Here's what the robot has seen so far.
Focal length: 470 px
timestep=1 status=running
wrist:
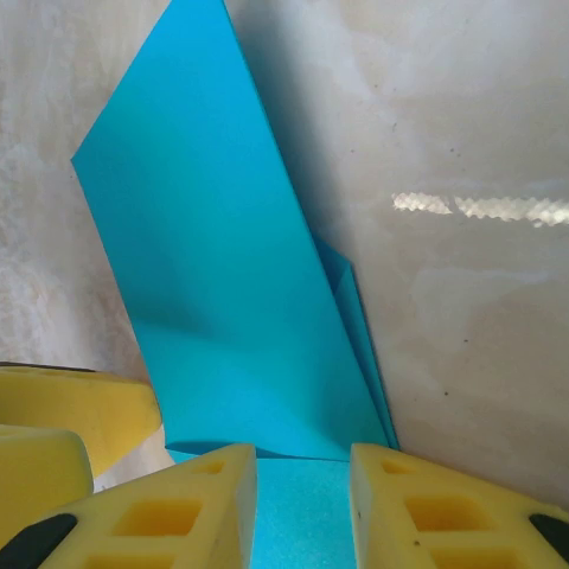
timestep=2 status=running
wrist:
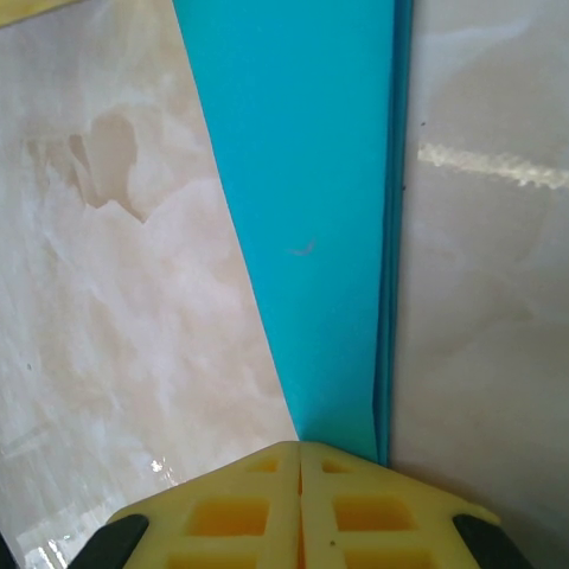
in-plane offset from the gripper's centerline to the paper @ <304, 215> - 0.0 centimeters to the left, then 4.9 centimeters up.
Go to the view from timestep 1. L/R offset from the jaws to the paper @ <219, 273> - 2.0 centimeters to the left.
